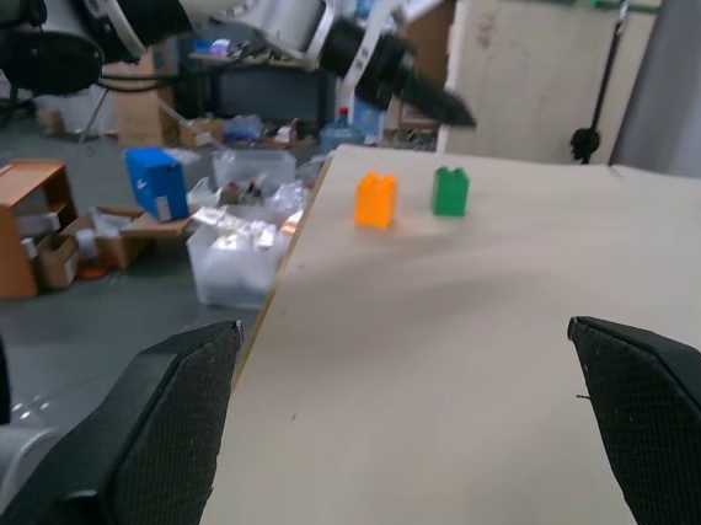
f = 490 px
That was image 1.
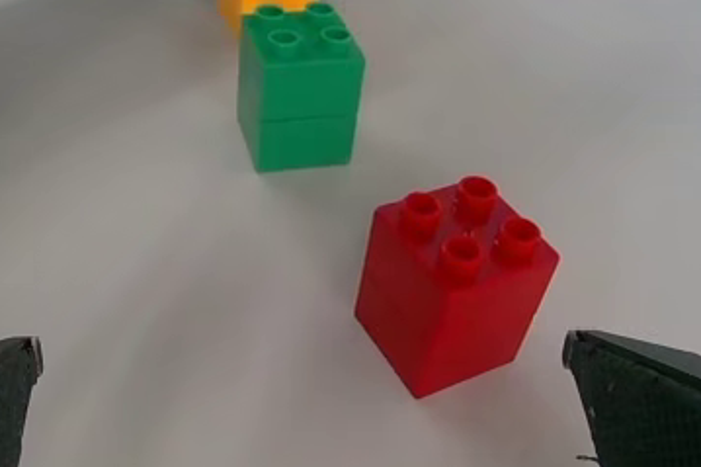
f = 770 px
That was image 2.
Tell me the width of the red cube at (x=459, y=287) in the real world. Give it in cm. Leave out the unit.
5.0
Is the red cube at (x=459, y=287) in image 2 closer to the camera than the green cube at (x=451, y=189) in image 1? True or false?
True.
